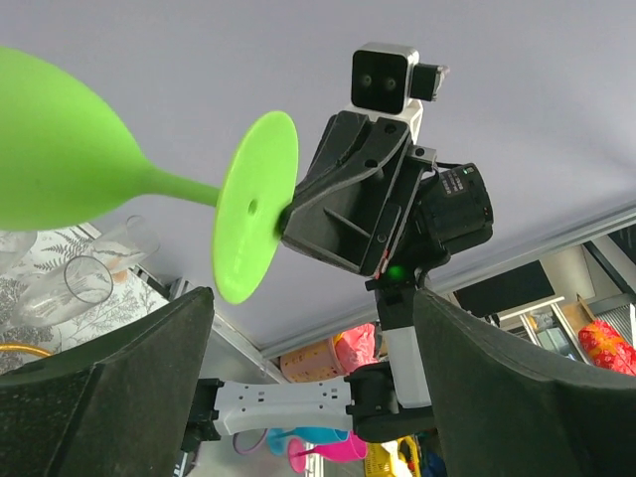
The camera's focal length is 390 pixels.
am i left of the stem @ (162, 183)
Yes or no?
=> no
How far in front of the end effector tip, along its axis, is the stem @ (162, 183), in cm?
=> ~3.5 centimetres
